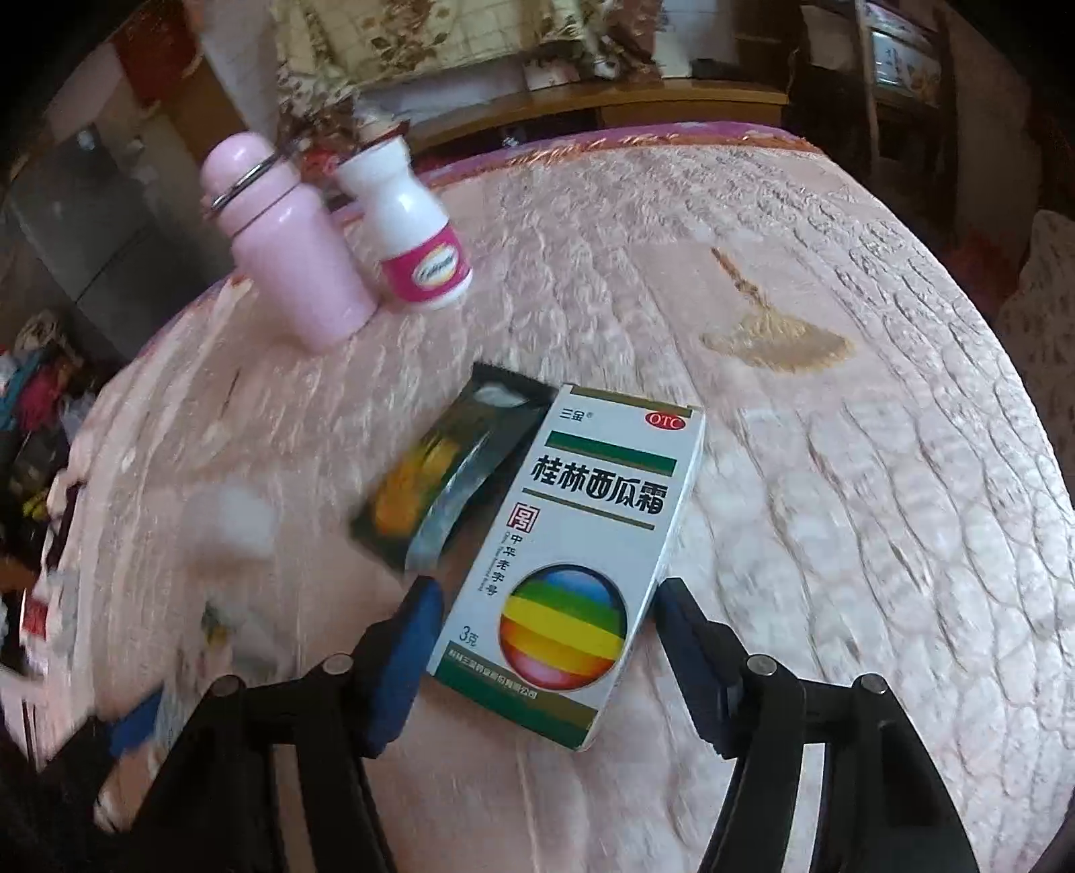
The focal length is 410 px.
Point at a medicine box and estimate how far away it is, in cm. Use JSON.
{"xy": [578, 558], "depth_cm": 10.9}
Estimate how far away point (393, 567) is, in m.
0.150
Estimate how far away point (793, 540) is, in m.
0.119
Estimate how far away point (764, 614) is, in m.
0.111
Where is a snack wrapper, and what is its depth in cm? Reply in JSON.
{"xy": [444, 477], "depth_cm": 14.0}
